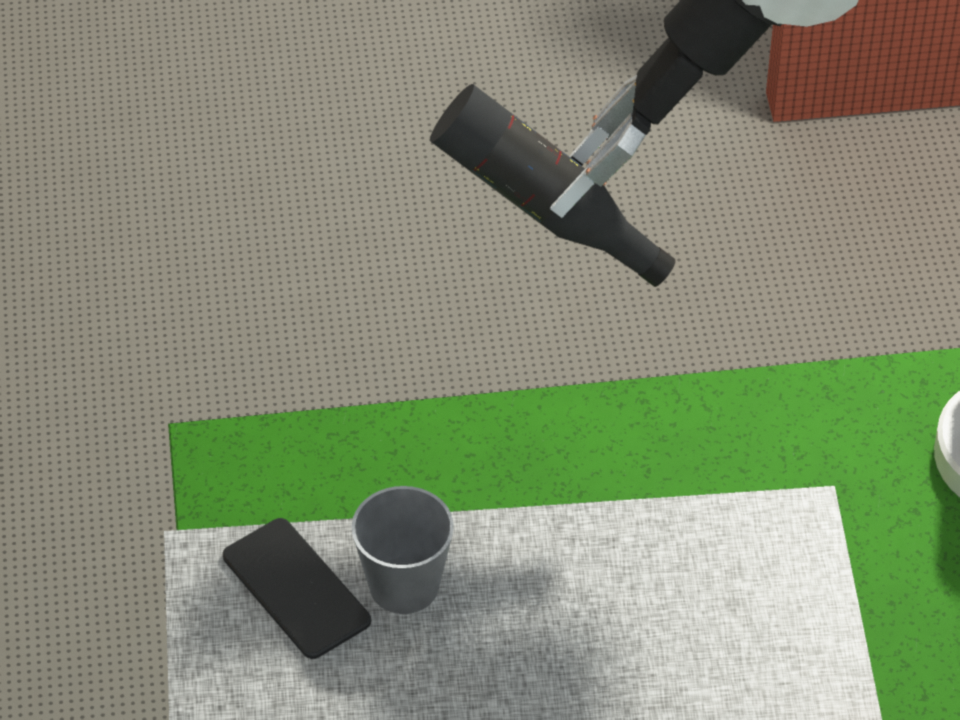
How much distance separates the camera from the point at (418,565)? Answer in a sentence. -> In this image, the depth of the point at (418,565) is roughly 2.60 m.
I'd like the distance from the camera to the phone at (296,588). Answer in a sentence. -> In camera coordinates, the phone at (296,588) has a depth of 2.68 m.
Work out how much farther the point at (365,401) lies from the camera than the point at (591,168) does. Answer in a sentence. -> Relative to the point at (591,168), the point at (365,401) is further back by 1.21 m.
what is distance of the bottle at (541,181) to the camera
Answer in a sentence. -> The bottle at (541,181) lies at roughly 2.57 m from the camera.
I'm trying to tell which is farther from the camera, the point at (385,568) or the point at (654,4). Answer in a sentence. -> Between the point at (654,4) and the point at (385,568), the one that lies farther from the camera is the point at (654,4).
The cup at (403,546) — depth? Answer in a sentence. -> The cup at (403,546) appears at a camera distance of 2.70 m.
